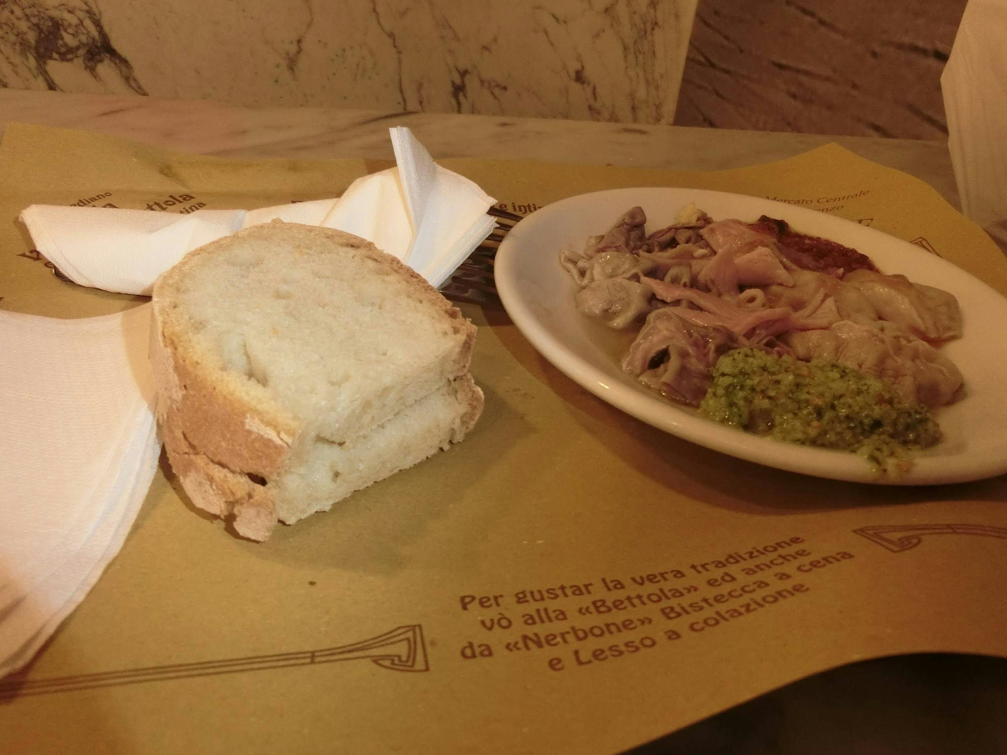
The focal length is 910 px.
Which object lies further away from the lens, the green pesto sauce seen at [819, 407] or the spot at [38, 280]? The spot at [38, 280] is deeper.
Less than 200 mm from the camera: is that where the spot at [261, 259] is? No
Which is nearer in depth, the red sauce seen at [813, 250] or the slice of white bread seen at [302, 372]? The slice of white bread, I think.
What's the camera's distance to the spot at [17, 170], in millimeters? About 367 mm from the camera.
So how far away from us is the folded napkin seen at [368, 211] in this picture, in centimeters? 32.4 cm from the camera.
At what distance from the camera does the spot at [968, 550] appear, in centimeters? Around 23.7 cm.
